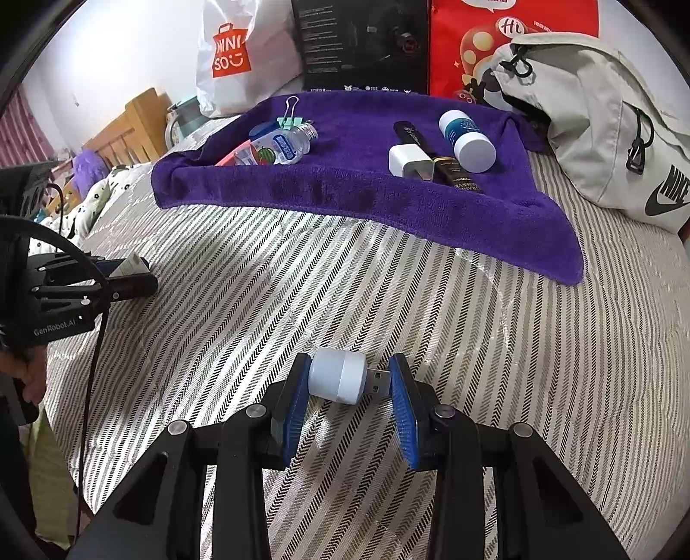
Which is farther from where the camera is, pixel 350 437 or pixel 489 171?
pixel 489 171

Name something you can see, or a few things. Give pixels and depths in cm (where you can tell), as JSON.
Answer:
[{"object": "white-and-blue bottle", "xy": [466, 140], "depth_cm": 17.6}, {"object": "white USB bulb light", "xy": [339, 376], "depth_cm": 10.3}, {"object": "white charger", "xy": [408, 160], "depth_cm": 16.9}, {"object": "grey Nike backpack", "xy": [604, 129]}, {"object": "purple towel", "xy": [345, 194], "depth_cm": 16.3}]

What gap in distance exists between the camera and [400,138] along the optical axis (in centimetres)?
23.6

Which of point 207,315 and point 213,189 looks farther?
point 213,189

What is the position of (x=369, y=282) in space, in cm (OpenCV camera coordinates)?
(1.1, -0.6, 15.4)

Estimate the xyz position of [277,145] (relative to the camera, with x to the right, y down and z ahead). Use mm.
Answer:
(-65, -130, 202)

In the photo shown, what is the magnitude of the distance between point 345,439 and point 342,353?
0.042 metres

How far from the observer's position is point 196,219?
212 millimetres

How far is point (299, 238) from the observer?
17.9 centimetres

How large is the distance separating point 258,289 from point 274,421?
10.2cm

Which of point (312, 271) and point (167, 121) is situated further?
point (167, 121)

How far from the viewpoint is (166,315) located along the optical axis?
0.515 feet

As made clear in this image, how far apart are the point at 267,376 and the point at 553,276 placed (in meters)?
0.184

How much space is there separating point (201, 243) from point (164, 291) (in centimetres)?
5.0

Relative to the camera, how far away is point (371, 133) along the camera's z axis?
251 mm

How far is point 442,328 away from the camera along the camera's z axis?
13.3cm

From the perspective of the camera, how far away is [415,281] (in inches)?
5.94

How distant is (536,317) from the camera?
129 mm
